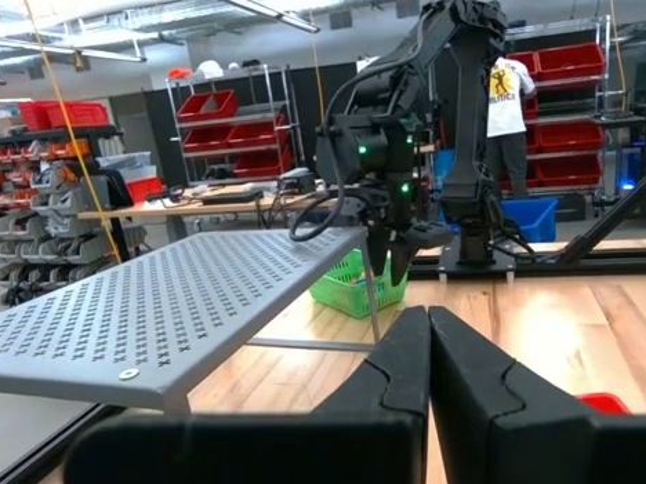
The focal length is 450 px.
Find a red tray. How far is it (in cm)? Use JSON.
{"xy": [563, 137], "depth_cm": 352.3}
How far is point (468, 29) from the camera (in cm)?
66.1
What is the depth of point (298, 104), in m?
4.512
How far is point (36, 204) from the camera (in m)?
2.611
